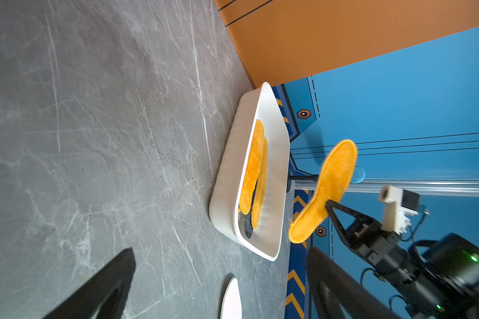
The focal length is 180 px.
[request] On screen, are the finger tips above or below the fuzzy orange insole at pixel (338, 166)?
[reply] Below.
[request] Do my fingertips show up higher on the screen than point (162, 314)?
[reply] Yes.
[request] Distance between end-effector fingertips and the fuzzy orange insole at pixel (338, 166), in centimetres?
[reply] 35.2cm.
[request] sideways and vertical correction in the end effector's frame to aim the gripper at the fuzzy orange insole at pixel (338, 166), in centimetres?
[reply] Right by 23.3cm, down by 8.9cm.
